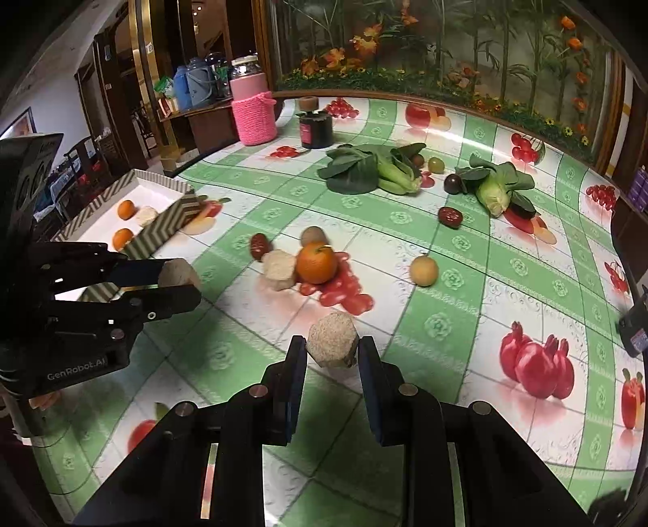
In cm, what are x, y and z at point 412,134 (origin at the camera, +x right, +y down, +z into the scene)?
(15.3, -26.9, 39.1)

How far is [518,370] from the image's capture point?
0.136 metres

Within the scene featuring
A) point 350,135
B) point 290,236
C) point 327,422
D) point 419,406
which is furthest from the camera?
point 350,135

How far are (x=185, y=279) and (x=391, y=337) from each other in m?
0.142

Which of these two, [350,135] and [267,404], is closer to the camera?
[267,404]

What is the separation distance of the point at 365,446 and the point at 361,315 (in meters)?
0.090

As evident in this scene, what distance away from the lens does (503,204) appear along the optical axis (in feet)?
0.759

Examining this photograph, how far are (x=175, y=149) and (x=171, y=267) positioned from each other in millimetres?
2211

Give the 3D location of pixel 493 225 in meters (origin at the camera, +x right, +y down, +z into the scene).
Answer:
(0.187, -0.062, 0.239)

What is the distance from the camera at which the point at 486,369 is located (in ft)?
0.465

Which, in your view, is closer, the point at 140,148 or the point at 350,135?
the point at 350,135

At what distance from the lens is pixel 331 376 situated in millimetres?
149

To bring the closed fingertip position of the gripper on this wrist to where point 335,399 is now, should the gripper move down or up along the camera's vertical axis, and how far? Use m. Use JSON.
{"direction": "down", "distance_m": 0.037}

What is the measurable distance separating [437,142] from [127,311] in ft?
1.589

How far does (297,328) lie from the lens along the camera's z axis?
17.2 cm

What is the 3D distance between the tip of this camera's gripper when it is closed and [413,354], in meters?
0.061

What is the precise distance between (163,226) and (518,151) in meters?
0.553

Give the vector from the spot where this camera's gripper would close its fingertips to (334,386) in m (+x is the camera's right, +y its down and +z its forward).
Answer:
(0.001, 0.030, 0.016)

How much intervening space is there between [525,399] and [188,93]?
194.5 centimetres

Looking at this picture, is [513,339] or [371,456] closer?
[371,456]

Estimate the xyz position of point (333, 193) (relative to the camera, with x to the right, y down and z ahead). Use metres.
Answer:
(0.004, -0.099, 0.280)

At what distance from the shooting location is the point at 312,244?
0.182 metres

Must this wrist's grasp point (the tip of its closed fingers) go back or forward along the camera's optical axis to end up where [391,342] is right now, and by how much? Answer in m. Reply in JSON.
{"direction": "forward", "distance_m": 0.032}

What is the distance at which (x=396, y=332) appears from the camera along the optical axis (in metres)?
0.166

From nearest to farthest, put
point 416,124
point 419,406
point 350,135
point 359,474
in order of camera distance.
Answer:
point 419,406
point 359,474
point 416,124
point 350,135

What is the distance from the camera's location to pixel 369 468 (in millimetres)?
110

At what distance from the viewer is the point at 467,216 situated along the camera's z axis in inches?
9.79
